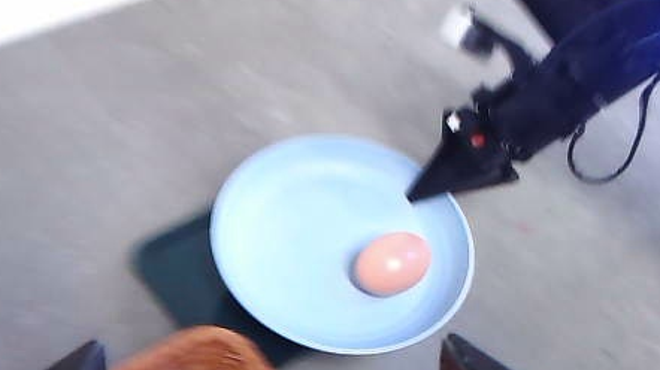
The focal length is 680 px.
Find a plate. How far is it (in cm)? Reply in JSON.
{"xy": [302, 206], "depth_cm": 64.4}
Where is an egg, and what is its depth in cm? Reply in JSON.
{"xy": [391, 263], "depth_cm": 56.6}
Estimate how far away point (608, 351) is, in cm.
56.7
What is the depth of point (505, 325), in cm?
57.6
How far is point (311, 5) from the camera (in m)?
0.901
